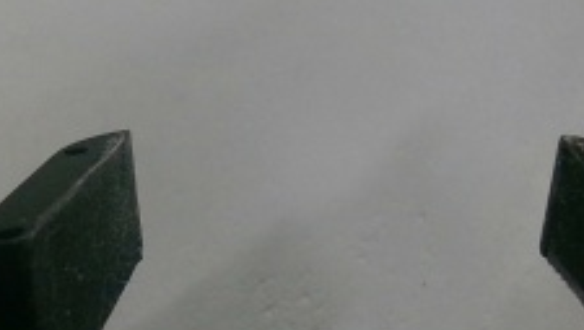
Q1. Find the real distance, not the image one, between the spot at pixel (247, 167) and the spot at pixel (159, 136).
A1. My estimate is 26 millimeters.

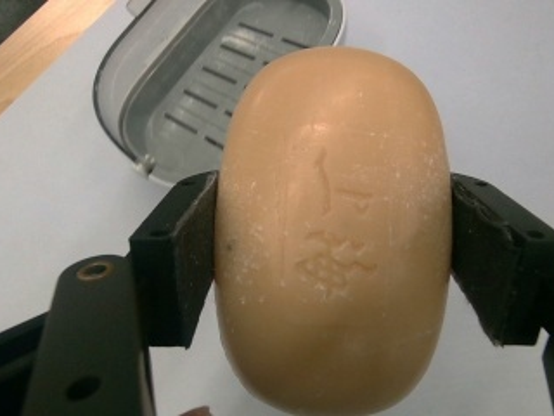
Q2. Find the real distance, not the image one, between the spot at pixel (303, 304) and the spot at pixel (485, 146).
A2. My estimate is 179 millimeters.

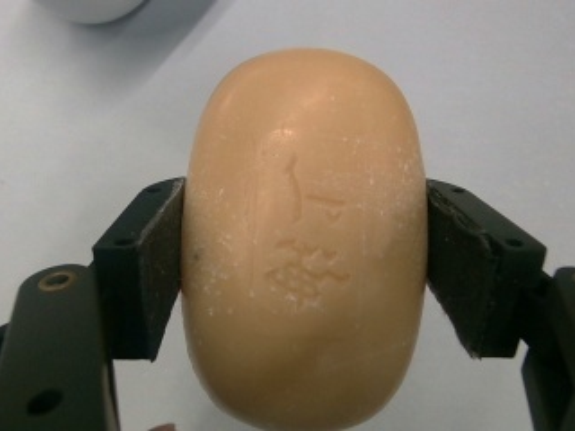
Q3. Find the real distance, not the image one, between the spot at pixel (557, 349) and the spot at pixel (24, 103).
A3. My estimate is 247 millimeters.

